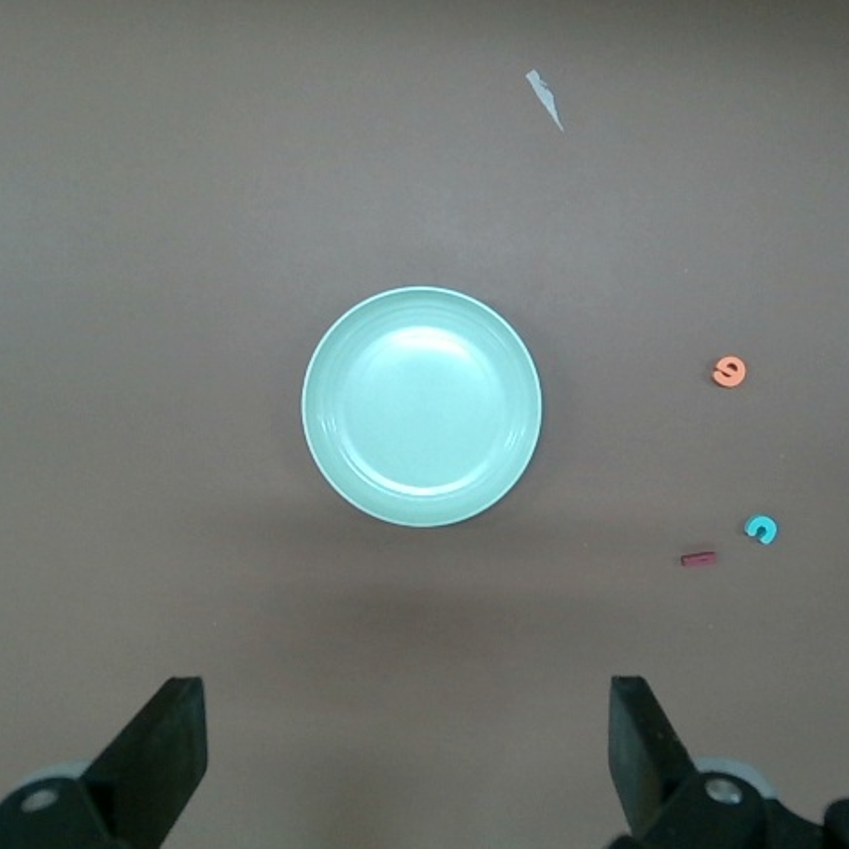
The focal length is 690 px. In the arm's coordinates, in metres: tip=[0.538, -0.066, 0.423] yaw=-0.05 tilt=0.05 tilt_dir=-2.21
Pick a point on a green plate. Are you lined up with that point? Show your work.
Green plate: pixel (421, 393)
Spot straight below the gripper: (455, 440)
Error right in the image ≈ -0.027 m
Error up in the image ≈ 0.041 m
Image right, in the arm's axes = (cos(yaw), sin(yaw)) = (cos(-0.05), sin(-0.05)) = (0.999, -0.050)
Image up, in the arm's axes = (-sin(yaw), cos(yaw)) = (0.050, 0.999)
Move = error right × image right + error up × image up = -0.027 × (0.999, -0.050) + 0.041 × (0.050, 0.999) = (-0.025, 0.042) m
New position = tip + move = (0.538, -0.066) + (-0.025, 0.042) = (0.513, -0.024) m
Length of the move = √((-0.025)² + 0.042²) = 0.049 m
Lined up (within 0.02 m)? 0.049 ≥ 0.02, so no
